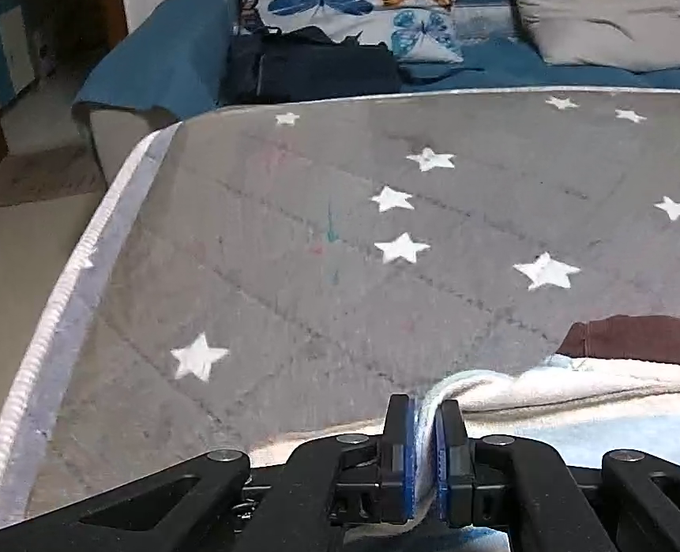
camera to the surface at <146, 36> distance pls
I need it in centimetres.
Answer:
Relative to the camera, the surface at <146, 36> sits at a depth of 122 centimetres.
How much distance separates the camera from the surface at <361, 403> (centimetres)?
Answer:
The distance from the camera to the surface at <361, 403> is 21 centimetres.
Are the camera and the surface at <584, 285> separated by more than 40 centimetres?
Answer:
no
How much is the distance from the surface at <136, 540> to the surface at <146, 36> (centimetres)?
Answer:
The real-world distance between the surface at <136, 540> and the surface at <146, 36> is approximately 135 centimetres.
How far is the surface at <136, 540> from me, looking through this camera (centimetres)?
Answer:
Seen from the camera, the surface at <136, 540> lies at a depth of 7 centimetres.
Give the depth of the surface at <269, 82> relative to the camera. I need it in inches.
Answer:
The surface at <269, 82> is at a depth of 46 inches.
